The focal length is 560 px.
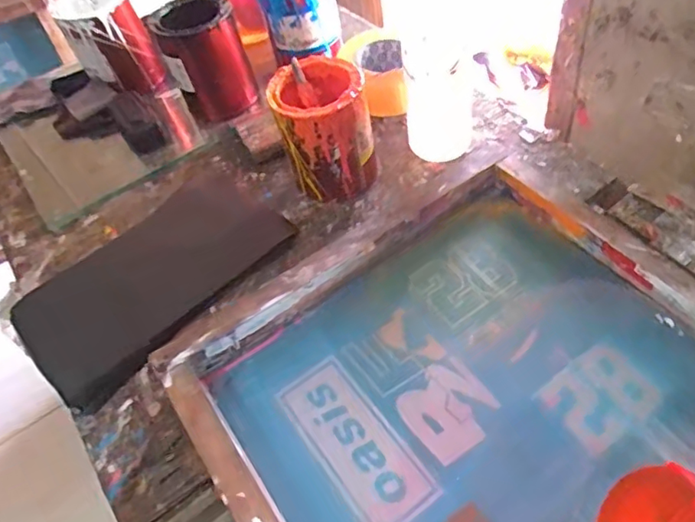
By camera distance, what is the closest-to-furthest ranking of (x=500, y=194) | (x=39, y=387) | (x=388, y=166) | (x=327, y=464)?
1. (x=327, y=464)
2. (x=500, y=194)
3. (x=388, y=166)
4. (x=39, y=387)

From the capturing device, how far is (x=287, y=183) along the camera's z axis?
0.747 m

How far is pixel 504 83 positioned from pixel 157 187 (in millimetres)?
609

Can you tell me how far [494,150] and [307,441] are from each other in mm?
395

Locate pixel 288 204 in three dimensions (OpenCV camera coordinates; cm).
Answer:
(-7.4, -7.2, 71.9)

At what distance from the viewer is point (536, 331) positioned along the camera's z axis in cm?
54.4

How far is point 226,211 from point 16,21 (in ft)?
3.279

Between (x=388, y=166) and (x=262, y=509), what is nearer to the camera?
(x=262, y=509)

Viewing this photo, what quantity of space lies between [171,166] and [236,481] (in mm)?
471

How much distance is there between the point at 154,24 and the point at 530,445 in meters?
0.684

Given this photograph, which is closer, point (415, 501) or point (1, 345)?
point (415, 501)

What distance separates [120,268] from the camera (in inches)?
27.20

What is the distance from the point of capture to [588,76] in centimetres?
69.5

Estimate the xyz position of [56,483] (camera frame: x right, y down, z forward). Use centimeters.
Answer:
(-56.9, 43.7, 117.4)

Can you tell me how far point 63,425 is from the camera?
1.241 m

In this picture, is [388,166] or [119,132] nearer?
[388,166]

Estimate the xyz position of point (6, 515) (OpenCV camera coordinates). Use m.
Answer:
(-0.643, 0.483, 1.143)

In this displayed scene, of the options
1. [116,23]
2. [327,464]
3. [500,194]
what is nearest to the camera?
[327,464]

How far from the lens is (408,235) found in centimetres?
63.2

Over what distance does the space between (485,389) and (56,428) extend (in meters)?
1.050

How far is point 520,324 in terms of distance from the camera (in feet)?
1.807

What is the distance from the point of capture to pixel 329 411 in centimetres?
52.6

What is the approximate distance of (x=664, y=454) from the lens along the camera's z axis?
45.7 centimetres
